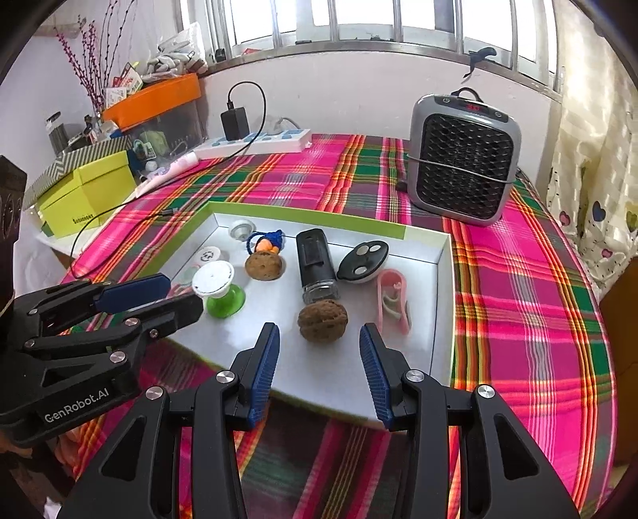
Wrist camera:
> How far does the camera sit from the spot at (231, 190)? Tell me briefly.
About 32.9 cm from the camera.
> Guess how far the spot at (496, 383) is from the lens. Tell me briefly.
Roughly 12.3 cm.
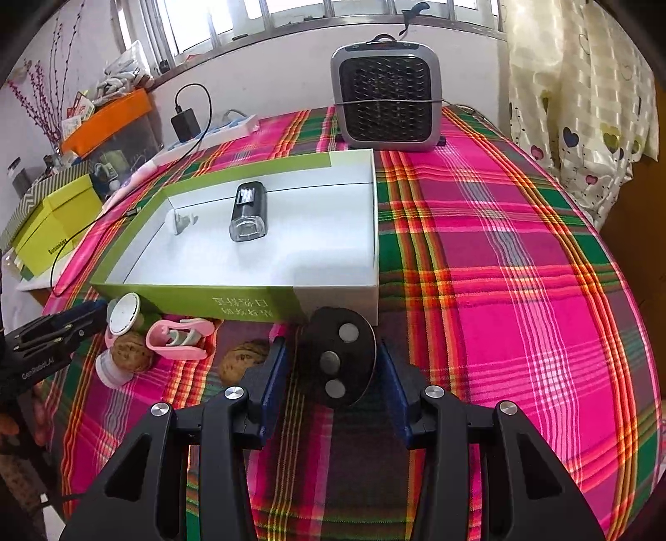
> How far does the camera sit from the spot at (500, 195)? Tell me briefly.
About 19.5 cm from the camera.
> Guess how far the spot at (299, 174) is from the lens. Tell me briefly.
Roughly 22.0 cm.
